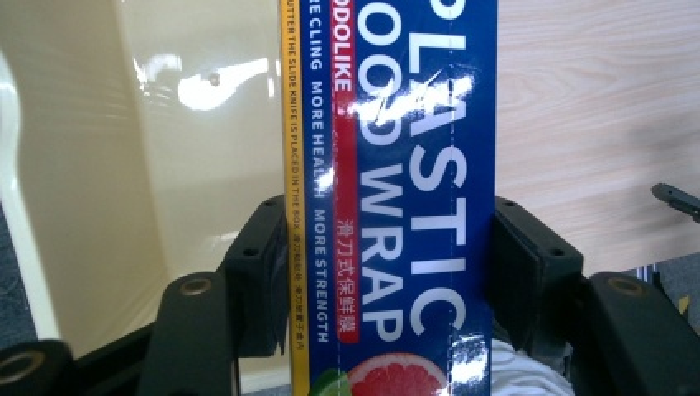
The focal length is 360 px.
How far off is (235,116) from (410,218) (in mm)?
280

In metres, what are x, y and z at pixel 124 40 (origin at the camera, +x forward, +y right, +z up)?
(0.297, -0.188, 0.132)

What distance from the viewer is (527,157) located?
1.306ft

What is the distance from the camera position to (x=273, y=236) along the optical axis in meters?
0.079

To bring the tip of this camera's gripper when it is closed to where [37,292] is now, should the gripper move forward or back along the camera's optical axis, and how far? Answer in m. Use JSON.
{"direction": "forward", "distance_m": 0.072}

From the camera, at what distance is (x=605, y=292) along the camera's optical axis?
0.205 feet

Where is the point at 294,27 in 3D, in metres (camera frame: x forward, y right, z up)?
(0.081, -0.012, 0.039)

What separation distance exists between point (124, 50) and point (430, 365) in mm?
339

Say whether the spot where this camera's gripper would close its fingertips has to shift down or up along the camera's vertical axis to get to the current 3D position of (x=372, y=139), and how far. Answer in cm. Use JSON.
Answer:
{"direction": "up", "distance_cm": 2.0}

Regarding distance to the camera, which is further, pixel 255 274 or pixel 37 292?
pixel 37 292

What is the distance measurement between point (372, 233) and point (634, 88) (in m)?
0.482

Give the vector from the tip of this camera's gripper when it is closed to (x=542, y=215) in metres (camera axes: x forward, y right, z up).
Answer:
(0.303, 0.216, -0.014)

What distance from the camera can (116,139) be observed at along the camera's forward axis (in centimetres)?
27.5

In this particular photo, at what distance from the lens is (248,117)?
0.330 meters

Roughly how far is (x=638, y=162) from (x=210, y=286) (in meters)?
0.530

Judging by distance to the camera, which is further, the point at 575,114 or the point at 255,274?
the point at 575,114

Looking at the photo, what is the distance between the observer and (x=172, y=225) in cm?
33.2

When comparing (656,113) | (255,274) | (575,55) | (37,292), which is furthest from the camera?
(656,113)

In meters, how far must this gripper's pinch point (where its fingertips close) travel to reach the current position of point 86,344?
0.209

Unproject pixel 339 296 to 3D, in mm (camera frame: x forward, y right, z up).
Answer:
(86, -2, -24)

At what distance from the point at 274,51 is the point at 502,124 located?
0.810ft

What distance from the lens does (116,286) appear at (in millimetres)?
250

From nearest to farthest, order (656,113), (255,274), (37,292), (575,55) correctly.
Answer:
(255,274)
(37,292)
(575,55)
(656,113)

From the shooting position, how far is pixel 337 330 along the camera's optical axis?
86 millimetres

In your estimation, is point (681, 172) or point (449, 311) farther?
point (681, 172)

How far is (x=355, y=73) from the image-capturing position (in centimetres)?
8.3
